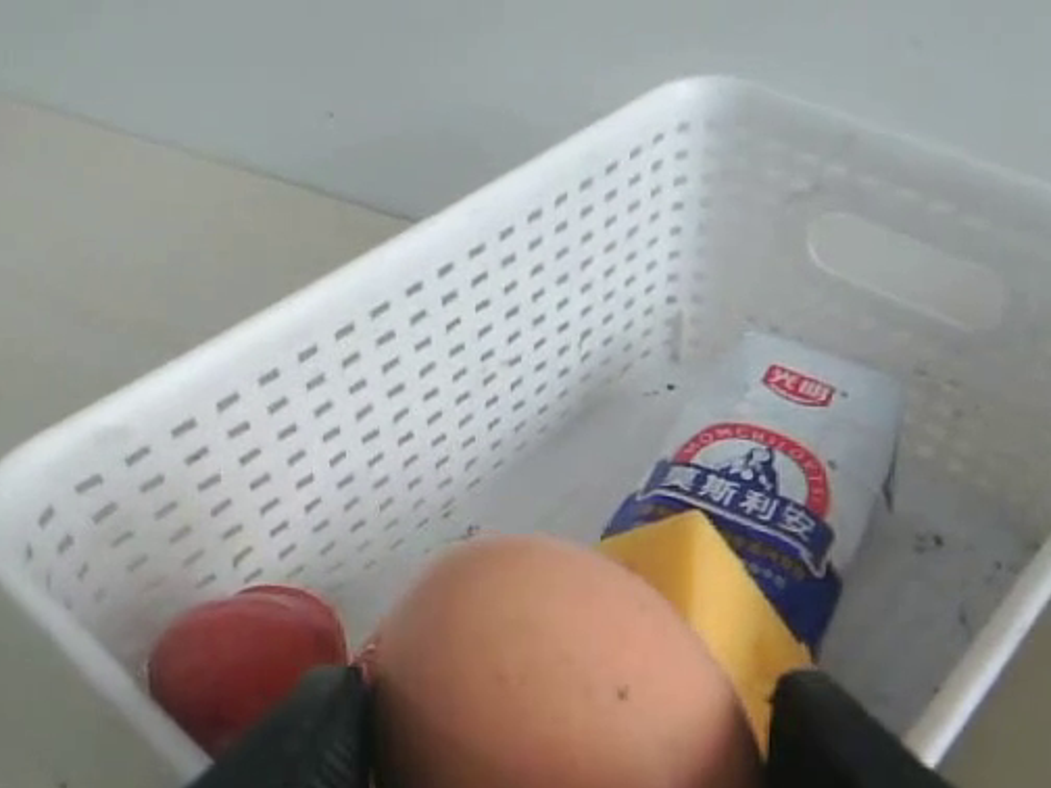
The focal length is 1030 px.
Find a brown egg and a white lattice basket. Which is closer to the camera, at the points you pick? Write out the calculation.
Brown egg: at (566, 730), depth ≈ 9.9 cm
White lattice basket: at (526, 292), depth ≈ 25.8 cm
Depths: 9.9 < 25.8
Answer: brown egg
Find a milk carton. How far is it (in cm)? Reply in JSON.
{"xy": [789, 472], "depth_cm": 22.6}
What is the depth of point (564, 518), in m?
0.277
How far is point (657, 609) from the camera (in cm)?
11.1
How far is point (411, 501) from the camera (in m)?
0.260
